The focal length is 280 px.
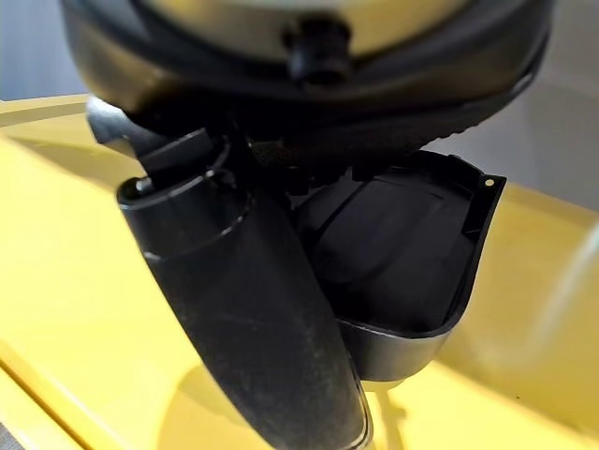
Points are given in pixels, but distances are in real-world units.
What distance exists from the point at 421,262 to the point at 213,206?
14.9 cm

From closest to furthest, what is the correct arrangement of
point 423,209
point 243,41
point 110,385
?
point 243,41
point 110,385
point 423,209

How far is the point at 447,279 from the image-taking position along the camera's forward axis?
0.158m

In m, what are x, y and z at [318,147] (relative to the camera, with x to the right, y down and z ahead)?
(0.004, -0.020, 0.063)

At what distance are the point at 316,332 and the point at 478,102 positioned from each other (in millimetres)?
56

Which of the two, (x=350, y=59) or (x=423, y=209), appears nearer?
(x=350, y=59)

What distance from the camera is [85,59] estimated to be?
0.048 meters

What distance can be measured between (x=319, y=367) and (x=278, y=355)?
10 mm

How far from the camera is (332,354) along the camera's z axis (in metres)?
0.064

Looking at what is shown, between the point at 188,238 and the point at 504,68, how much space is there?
63 mm

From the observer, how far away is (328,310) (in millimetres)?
66

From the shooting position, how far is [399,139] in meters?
0.062

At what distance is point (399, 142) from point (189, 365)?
0.367 ft

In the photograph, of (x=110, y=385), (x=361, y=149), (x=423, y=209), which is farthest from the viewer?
(x=423, y=209)

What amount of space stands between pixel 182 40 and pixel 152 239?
32 mm

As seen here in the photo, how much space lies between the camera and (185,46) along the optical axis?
0.142 feet

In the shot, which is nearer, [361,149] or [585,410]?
[361,149]

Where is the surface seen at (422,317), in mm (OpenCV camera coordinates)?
(60, 40, 137)

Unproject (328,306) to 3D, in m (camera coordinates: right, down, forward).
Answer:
(0.007, 0.017, 0.067)

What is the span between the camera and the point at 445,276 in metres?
0.160

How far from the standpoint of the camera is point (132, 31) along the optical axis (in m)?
0.042

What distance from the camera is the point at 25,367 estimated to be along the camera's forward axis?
0.102 m

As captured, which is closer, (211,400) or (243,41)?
(243,41)
